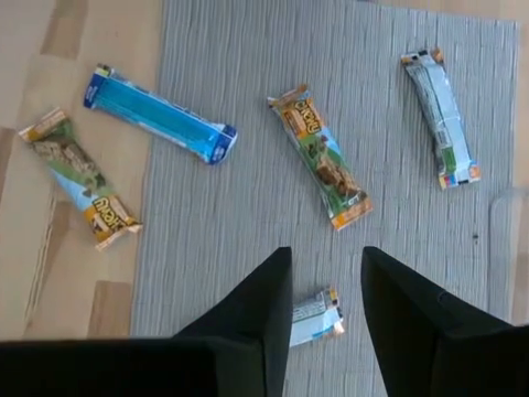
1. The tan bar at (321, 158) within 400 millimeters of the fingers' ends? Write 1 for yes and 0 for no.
1
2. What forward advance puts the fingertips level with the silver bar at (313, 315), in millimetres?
169
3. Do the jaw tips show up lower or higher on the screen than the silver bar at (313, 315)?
higher
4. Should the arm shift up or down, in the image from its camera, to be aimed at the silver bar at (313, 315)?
down
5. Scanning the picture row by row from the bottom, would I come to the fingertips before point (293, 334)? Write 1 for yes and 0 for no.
0
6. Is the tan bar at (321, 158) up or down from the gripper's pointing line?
down
